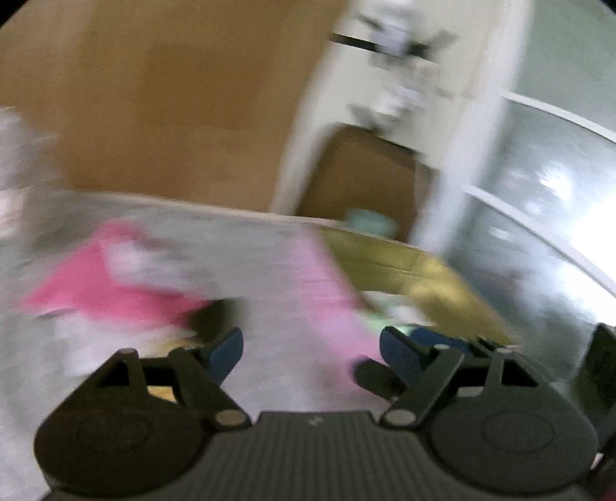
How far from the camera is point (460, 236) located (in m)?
0.619

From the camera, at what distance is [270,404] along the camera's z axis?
225 millimetres

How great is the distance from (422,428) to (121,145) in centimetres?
46.0

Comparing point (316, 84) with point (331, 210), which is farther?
point (331, 210)

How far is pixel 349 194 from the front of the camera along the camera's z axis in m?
0.528

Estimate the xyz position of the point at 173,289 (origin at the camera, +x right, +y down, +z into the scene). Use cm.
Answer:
(-15.7, 2.9, 28.9)

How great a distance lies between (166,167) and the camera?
14.96 inches

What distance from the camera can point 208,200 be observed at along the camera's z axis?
1.459 feet

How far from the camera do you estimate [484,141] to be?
547 millimetres

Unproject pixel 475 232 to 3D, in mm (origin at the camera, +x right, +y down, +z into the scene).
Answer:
(366, -72, 586)

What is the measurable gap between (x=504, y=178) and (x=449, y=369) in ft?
2.039

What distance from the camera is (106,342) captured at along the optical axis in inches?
8.04

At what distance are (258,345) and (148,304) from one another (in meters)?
0.120

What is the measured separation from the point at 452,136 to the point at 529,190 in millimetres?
237

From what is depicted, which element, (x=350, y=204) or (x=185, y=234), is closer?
(x=185, y=234)

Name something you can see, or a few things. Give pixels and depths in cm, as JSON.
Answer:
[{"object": "yellow-green box", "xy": [431, 278], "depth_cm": 56.0}]

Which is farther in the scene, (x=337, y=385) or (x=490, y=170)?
(x=490, y=170)

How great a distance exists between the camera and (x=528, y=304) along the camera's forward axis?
18.21 inches
